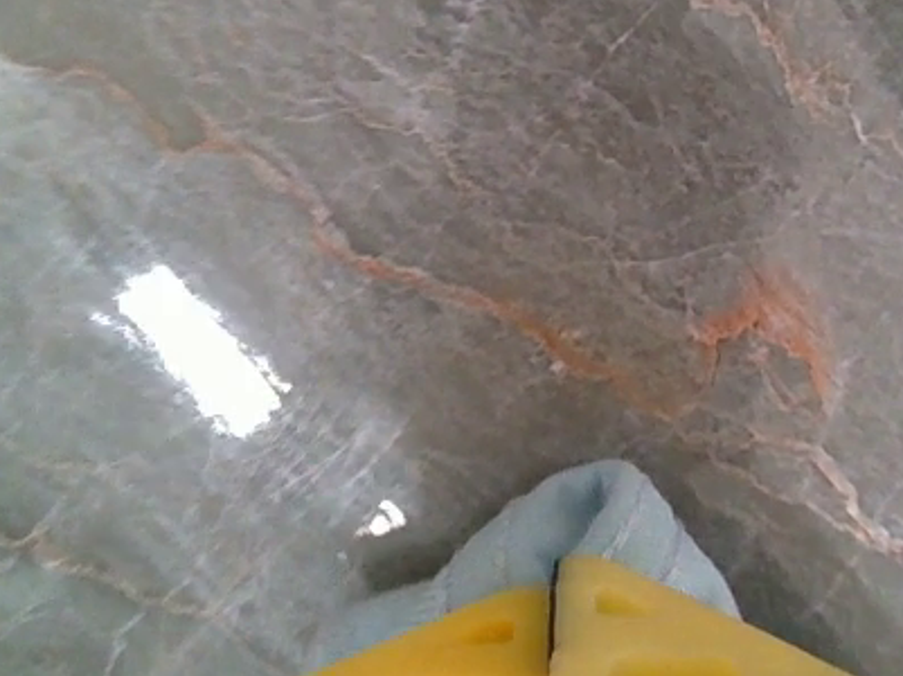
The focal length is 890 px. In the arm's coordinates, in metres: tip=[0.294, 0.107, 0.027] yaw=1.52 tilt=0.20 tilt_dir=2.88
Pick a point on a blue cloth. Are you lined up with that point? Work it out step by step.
Blue cloth: at (593, 517)
Where the gripper would land: (549, 568)
Error right in the image ≈ 0.005 m
Error up in the image ≈ 0.005 m
Image right, in the arm's axes = (cos(yaw), sin(yaw)) = (cos(1.52), sin(1.52)) = (0.051, 0.999)
Image up, in the arm's axes = (-sin(yaw), cos(yaw)) = (-0.999, 0.051)
Move = error right · image right + error up · image up = 0.005 · (0.051, 0.999) + 0.005 · (-0.999, 0.051) = (-0.005, 0.005) m
New position = tip + move = (0.294, 0.107) + (-0.005, 0.005) = (0.289, 0.112) m
Distance to move = √((-0.005)² + 0.005²) = 0.007 m
Lined up (within 0.02 m)? 0.007 < 0.02, so yes
